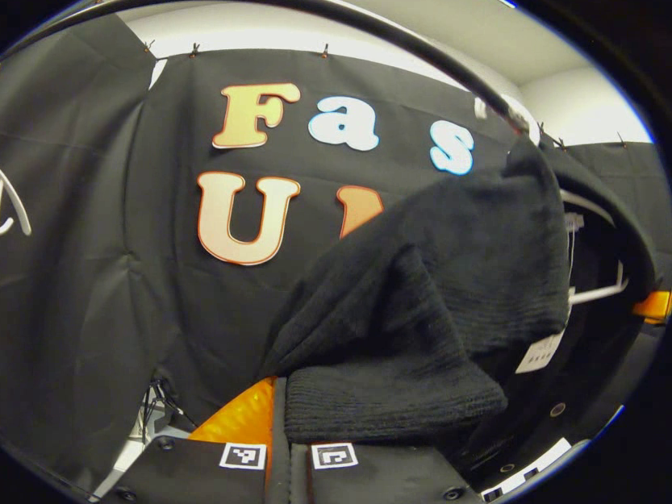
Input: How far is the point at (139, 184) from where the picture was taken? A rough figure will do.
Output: 66 centimetres
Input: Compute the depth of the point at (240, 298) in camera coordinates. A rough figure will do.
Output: 78 centimetres
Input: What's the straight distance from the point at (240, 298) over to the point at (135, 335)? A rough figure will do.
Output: 44 centimetres
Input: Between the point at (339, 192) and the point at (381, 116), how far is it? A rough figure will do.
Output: 38 centimetres
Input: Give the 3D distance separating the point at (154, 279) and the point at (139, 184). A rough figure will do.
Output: 39 centimetres
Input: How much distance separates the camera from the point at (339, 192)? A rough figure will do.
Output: 77 centimetres
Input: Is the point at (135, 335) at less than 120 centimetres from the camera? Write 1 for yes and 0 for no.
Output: 1
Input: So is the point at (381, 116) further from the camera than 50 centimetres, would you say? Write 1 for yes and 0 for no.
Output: 1
